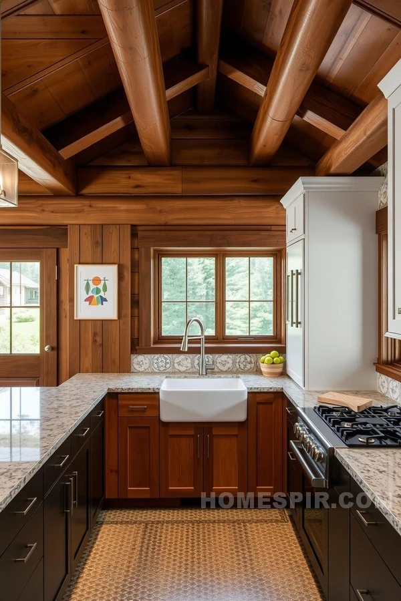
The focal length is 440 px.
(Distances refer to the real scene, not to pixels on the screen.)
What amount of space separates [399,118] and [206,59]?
4.27 ft

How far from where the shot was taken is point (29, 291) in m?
3.67

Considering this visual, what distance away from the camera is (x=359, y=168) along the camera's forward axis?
330 cm

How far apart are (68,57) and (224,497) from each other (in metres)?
2.92

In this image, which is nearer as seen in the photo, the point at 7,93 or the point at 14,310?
the point at 7,93

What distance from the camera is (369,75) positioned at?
7.38 ft

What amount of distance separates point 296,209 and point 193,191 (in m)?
0.90

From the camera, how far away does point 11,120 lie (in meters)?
2.24

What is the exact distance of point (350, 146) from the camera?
97.2 inches

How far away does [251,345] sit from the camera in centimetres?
362

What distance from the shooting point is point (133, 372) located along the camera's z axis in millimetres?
3609

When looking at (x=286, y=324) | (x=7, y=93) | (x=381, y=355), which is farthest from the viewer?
(x=286, y=324)

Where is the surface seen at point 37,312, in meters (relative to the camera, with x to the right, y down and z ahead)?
(-1.36, 0.10, 3.67)

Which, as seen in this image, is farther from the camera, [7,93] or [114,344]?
[114,344]

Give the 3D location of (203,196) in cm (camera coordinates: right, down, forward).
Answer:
(2, -85, 357)

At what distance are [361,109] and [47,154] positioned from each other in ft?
6.36

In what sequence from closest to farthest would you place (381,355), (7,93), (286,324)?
(7,93), (381,355), (286,324)

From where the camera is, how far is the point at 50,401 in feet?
8.39

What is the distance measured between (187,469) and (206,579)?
0.81 meters

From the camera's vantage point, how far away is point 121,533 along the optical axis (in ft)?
9.07

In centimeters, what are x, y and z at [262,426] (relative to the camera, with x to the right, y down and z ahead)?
(43, 88, 305)

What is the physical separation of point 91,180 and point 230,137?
1.18 metres

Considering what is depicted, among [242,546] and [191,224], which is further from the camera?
[191,224]
